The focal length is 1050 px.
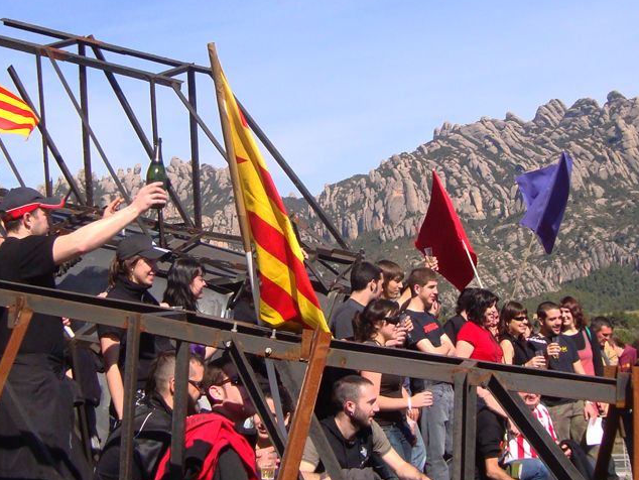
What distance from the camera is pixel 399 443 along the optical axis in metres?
6.88

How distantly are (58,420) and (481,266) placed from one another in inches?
2374

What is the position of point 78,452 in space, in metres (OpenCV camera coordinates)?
(-1.24, 1.09, 5.52)

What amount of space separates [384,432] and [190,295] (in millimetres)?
1526

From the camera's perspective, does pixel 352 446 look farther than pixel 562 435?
No

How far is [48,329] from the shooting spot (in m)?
4.85

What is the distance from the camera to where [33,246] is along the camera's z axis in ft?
14.8

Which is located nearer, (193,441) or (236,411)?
(193,441)

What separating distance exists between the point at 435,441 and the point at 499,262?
61.8 metres

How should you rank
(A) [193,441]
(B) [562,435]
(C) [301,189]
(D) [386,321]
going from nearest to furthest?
(A) [193,441], (D) [386,321], (B) [562,435], (C) [301,189]

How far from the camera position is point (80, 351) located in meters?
5.82

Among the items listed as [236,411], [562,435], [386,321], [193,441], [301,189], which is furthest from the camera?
[301,189]

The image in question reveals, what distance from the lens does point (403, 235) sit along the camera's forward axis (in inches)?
3043

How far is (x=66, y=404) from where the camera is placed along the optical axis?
4.79 metres

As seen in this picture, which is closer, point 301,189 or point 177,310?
point 177,310

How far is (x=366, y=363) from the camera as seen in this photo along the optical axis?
143 inches

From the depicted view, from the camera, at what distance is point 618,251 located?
7713 cm

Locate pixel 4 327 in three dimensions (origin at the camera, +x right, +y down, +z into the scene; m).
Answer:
(-1.43, 0.39, 4.87)

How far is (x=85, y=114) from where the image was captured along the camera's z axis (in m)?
11.2

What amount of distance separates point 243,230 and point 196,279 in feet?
8.20

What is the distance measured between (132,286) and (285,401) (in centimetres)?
129

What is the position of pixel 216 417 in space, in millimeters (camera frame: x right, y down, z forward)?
(-425, 731, 4407)

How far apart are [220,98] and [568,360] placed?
626 cm
